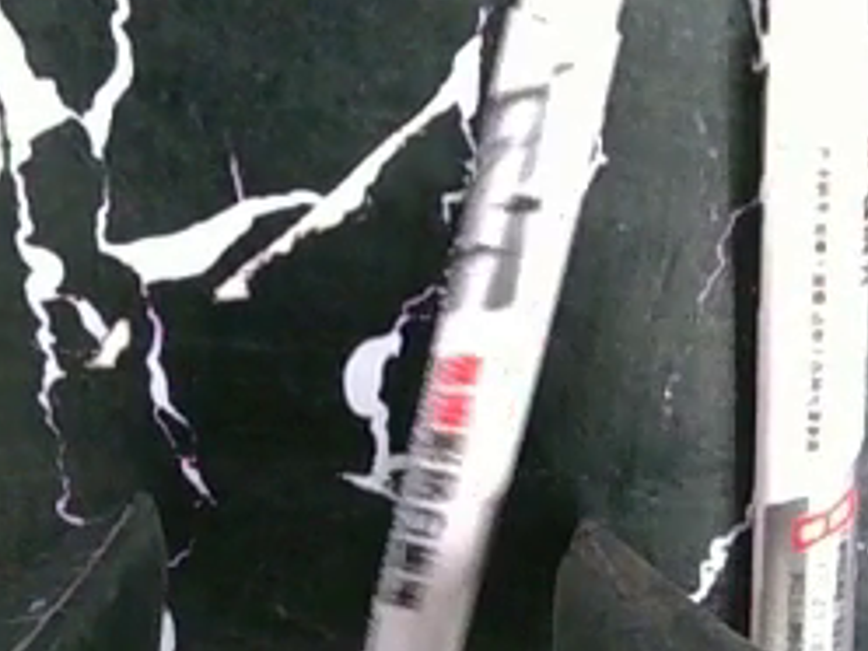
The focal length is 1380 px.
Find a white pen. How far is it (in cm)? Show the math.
Pixel: (558, 43)
Endpoints: (457, 253), (560, 277)
Apparent size = sqrt((560 - 457)^2 + (277 - 253)^2) = 106 px
Physical size ≈ 1.0 cm
Distance from the camera = focal length * physical size / apparent size = 1380 * 1.0 / 106 = 13.0 cm
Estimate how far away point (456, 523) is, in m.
0.142
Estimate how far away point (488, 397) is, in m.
0.138
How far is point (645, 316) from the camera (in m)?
0.140
